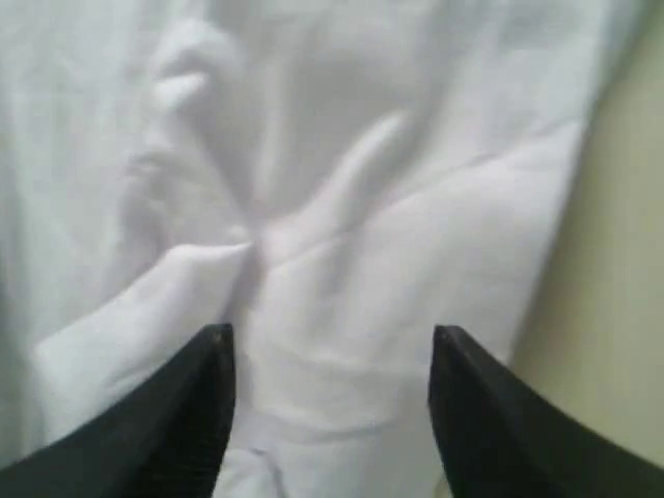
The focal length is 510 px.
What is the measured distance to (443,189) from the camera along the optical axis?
0.169 m

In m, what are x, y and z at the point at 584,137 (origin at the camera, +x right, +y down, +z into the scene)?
(0.072, -0.025, 0.147)

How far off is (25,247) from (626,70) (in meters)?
0.281

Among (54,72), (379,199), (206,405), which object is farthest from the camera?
(54,72)

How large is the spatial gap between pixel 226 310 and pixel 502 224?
0.393ft

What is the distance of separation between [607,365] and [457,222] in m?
0.064

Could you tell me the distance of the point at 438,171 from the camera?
0.555 ft

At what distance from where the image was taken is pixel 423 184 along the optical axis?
0.565 ft

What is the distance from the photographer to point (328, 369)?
197 mm

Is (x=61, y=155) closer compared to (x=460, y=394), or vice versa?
(x=460, y=394)

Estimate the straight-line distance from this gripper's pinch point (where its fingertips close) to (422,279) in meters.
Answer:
0.066

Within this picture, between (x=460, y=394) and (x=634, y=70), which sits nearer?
(x=460, y=394)

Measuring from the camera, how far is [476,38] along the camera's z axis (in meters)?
0.154

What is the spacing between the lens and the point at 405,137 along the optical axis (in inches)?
6.63

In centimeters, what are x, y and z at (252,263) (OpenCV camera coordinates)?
(-3.2, 1.5, 20.7)

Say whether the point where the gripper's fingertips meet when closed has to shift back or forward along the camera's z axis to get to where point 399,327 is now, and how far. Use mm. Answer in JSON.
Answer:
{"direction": "forward", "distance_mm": 64}

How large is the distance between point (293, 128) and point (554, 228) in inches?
3.69

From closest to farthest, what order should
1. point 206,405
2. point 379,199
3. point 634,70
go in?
point 206,405
point 634,70
point 379,199

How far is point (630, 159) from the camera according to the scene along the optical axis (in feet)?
0.469

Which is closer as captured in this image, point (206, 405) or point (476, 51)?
point (206, 405)

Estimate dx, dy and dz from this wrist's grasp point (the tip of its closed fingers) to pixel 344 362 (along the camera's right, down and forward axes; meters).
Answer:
(0.004, 0.020, 0.074)

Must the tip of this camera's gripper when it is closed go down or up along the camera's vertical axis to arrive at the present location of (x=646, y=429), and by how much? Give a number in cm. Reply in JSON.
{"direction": "down", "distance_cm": 3.1}

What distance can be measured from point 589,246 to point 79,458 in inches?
5.61

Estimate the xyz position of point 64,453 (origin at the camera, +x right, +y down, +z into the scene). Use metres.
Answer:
(-0.035, 0.030, 0.067)

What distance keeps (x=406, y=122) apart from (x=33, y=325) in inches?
9.43

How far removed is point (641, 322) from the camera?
154 mm

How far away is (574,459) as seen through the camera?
2.66 inches
